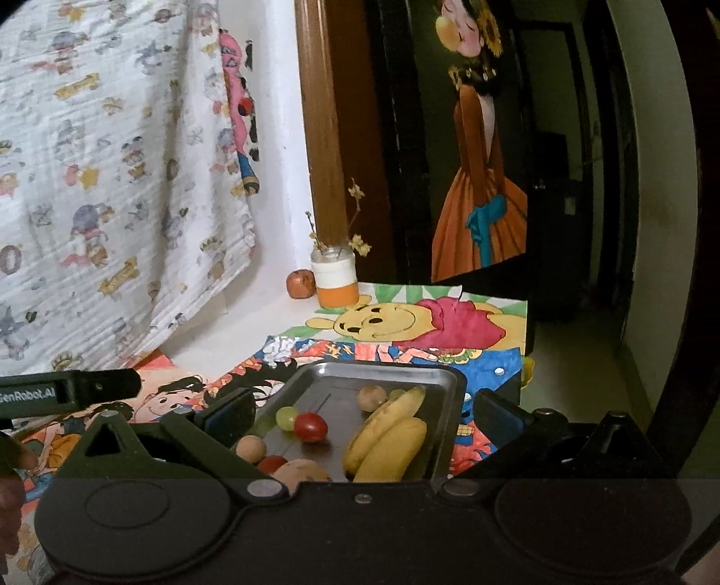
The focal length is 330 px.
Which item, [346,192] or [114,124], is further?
[346,192]

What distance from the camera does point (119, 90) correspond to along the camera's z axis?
0.986 feet

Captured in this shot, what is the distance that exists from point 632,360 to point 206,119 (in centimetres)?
172.5

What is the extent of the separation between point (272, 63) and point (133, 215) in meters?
0.482

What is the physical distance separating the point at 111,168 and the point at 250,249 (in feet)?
1.007

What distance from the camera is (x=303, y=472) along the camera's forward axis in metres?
0.213

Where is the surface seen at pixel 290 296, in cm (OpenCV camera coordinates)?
(-16.0, -3.0, 72.0)

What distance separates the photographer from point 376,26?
656 millimetres

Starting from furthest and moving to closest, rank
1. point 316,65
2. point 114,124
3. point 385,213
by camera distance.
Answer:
1. point 385,213
2. point 316,65
3. point 114,124

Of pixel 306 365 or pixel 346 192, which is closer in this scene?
pixel 306 365

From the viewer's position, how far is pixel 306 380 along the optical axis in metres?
0.403

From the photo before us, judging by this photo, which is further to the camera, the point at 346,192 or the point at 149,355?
the point at 346,192

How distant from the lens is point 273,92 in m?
0.610

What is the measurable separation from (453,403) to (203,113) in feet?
1.893

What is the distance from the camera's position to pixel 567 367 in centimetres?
140.9

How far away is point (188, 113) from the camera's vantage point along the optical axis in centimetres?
43.7

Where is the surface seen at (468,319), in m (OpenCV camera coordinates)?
(0.167, 0.016, 0.520)

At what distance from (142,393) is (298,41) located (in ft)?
2.423

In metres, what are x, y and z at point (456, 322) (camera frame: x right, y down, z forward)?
(0.147, 0.020, 0.519)

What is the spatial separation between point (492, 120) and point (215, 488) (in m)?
1.257

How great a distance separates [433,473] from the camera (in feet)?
0.771

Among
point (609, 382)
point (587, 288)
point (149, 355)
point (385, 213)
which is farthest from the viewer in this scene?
point (587, 288)

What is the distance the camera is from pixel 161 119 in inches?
14.84
